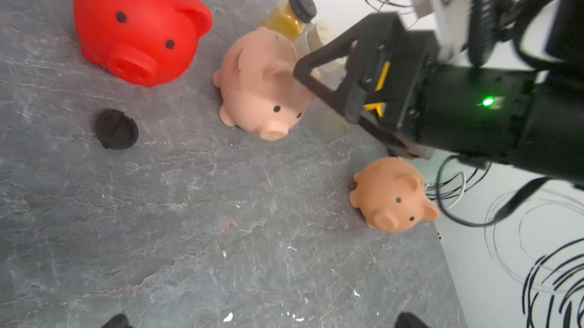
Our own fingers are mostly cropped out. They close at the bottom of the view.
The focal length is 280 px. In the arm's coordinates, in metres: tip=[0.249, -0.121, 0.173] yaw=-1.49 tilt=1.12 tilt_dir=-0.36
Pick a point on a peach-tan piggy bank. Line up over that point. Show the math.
Peach-tan piggy bank: pixel (393, 195)
Going straight down, the gripper lands at: (109, 319)
Offset right in the image ≈ 0.337 m
Offset up in the image ≈ 0.152 m
Image right, in the arm's axes = (cos(yaw), sin(yaw)) = (cos(-1.49), sin(-1.49)) = (0.081, -0.997)
Image up, in the arm's axes = (-sin(yaw), cos(yaw)) = (0.997, 0.081)
Move = offset right × image right + offset up × image up = 0.337 × (0.081, -0.997) + 0.152 × (0.997, 0.081) = (0.179, -0.324) m
Goal = tip + move = (0.249, -0.121) + (0.179, -0.324) = (0.428, -0.445) m
Length of the move = √(0.179² + (-0.324)²) = 0.370 m
Already lined up (within 0.02 m)? 0.370 ≥ 0.02, so no
